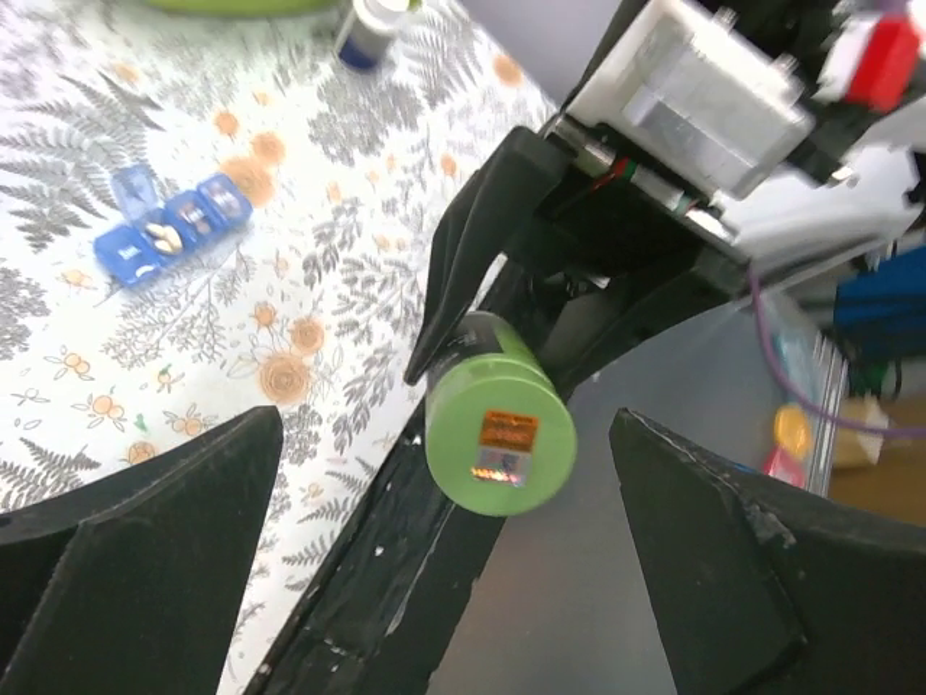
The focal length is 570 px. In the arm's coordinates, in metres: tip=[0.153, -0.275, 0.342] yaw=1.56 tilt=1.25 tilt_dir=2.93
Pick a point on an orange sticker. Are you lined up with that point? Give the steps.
Orange sticker: pixel (507, 430)
Where the gripper would land if lowered vertically: (223, 493)
Error right in the image ≈ 0.035 m
Error up in the image ≈ 0.004 m
Image right, in the arm's axes = (cos(yaw), sin(yaw)) = (cos(1.56), sin(1.56)) = (0.011, 1.000)
Image up, in the arm's axes = (-sin(yaw), cos(yaw)) = (-1.000, 0.011)
Move = error right × image right + error up × image up = 0.035 × (0.011, 1.000) + 0.004 × (-1.000, 0.011) = (-0.004, 0.035) m
Goal = tip + move = (0.153, -0.275) + (-0.004, 0.035) = (0.149, -0.240) m
Distance to move = √((-0.004)² + 0.035²) = 0.035 m
Lined up (within 0.02 m)? 0.035 ≥ 0.02, so no
